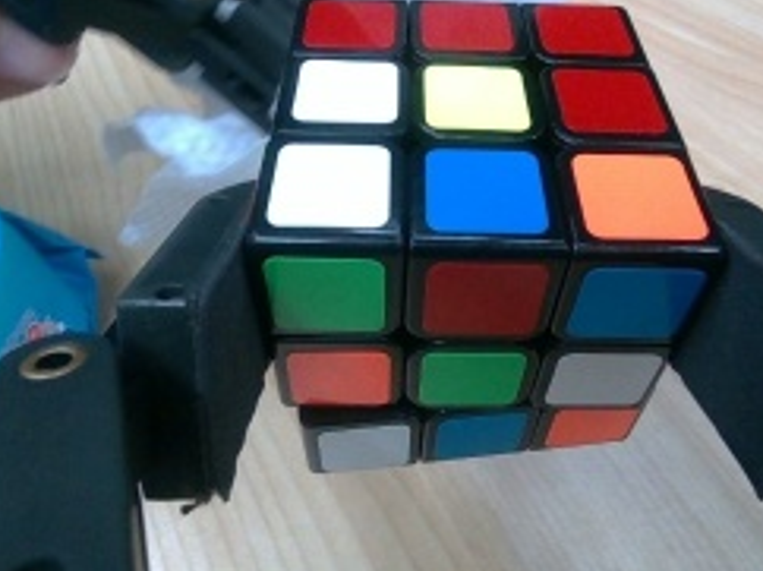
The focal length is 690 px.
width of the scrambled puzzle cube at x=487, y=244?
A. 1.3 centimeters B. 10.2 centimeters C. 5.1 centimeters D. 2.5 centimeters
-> C
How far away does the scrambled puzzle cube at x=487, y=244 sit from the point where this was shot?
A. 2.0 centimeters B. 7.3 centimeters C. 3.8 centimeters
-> B
